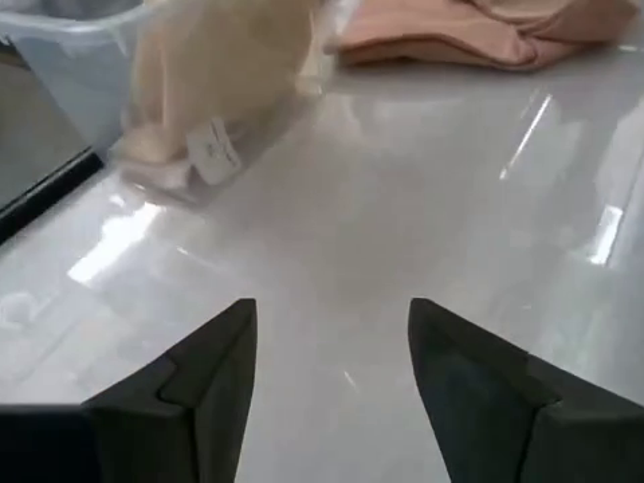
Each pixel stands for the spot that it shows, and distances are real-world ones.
How much is the distance from the spot at pixel (x=2, y=345) to the spot at pixel (x=494, y=125)? Answer in a sentence. Answer: The spot at pixel (x=494, y=125) lies at a distance from the spot at pixel (x=2, y=345) of about 40.1 centimeters.
depth from camera for the spot at pixel (x=2, y=345)
Answer in a sentence. Answer: Relative to the camera, the spot at pixel (x=2, y=345) sits at a depth of 28.3 centimeters.
Say the depth of the spot at pixel (x=526, y=140). Answer in a sentence. Answer: The camera sees the spot at pixel (x=526, y=140) at a depth of 34.0 centimeters.
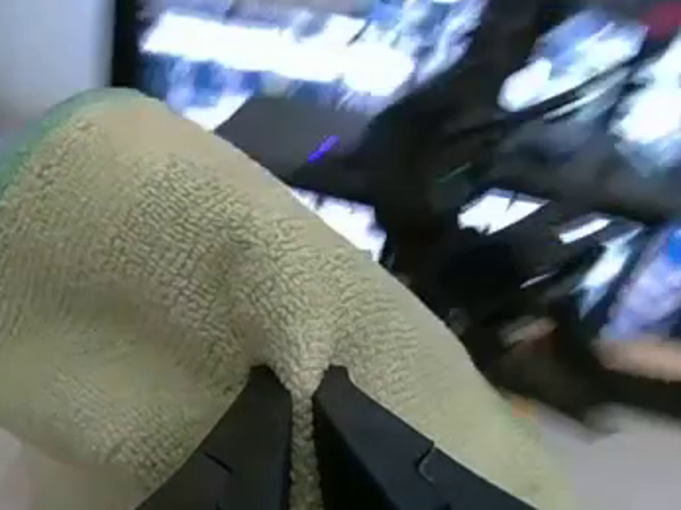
How much is the distance from the spot at pixel (x=576, y=148) to the spot at pixel (x=307, y=509)? Answer in a sentence. Answer: The spot at pixel (x=307, y=509) lies at a distance from the spot at pixel (x=576, y=148) of about 114.7 centimeters.
depth from camera for the spot at pixel (x=619, y=289)
Answer in a sentence. Answer: Relative to the camera, the spot at pixel (x=619, y=289) sits at a depth of 293.7 centimeters.
Say the depth of the spot at pixel (x=538, y=159). Answer in a sentence. Answer: The camera sees the spot at pixel (x=538, y=159) at a depth of 108.3 centimeters.
